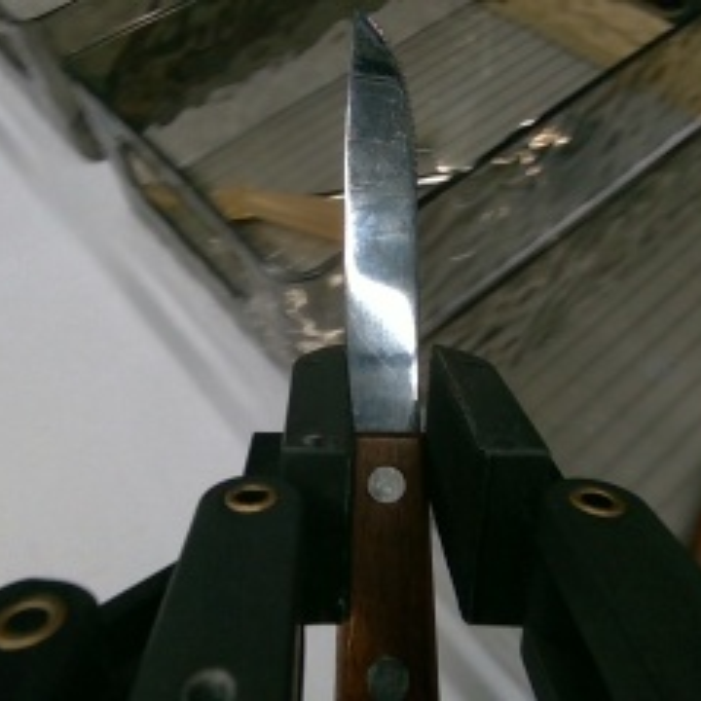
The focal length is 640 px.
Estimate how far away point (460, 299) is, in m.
0.261
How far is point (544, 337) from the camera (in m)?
0.245
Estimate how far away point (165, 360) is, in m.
0.259
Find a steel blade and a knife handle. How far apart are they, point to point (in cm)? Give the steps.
Steel blade: at (381, 261), depth ≈ 10.1 cm
Knife handle: at (387, 635), depth ≈ 7.5 cm
Gap in the image plane ≈ 4.8 cm
Depth gap = 10.1 - 7.5 = 2.6 cm
Total distance = √(gap in the image plane² + depth gap²) = √(4.8² + 2.6²) = 5.5 cm
